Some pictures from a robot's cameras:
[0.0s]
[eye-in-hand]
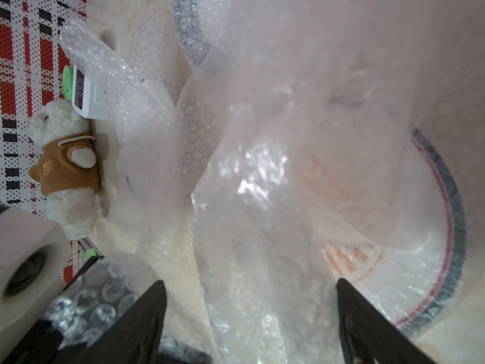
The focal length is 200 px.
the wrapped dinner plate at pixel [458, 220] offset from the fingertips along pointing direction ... 4 centimeters
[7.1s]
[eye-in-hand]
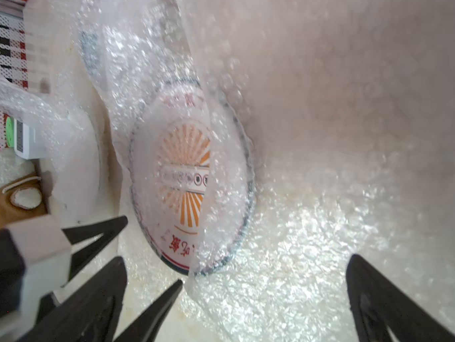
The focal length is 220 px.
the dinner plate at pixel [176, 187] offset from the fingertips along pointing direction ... 14 centimeters
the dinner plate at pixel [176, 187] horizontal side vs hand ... left
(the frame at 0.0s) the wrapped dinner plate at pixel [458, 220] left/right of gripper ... right
